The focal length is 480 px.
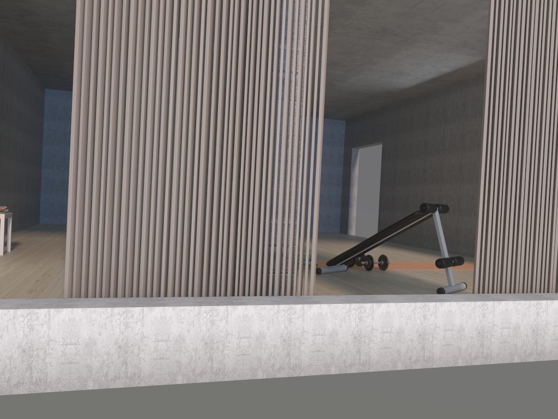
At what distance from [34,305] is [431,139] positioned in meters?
7.72

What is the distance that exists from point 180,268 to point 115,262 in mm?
278

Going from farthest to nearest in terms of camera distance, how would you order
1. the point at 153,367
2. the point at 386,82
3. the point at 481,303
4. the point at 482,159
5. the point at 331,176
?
1. the point at 331,176
2. the point at 386,82
3. the point at 482,159
4. the point at 481,303
5. the point at 153,367

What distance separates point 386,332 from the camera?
2.20 meters

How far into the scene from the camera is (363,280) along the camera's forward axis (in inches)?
179

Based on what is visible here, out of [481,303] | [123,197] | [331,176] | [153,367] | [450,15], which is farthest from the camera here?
[331,176]

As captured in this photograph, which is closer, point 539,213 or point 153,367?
point 153,367

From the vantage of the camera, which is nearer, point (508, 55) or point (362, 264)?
point (508, 55)

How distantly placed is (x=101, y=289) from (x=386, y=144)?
340 inches

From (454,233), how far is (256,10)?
21.0ft

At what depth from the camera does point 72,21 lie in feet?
19.3

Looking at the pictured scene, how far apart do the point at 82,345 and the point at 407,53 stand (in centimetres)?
587

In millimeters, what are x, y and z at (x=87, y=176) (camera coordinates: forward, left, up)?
(2000, 793, 136)

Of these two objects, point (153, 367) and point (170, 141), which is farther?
point (170, 141)

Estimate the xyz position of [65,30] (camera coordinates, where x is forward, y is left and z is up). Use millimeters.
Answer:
(6237, 2754, 2311)

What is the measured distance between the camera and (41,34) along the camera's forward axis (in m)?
6.46

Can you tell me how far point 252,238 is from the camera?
2264 mm

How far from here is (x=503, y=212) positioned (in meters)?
2.63

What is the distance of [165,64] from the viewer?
2.08m

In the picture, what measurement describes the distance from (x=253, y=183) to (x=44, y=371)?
112 centimetres

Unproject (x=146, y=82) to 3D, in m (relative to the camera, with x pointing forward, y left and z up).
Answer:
(2.08, 0.57, 0.54)

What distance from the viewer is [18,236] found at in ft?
23.1

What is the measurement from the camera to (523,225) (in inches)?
106
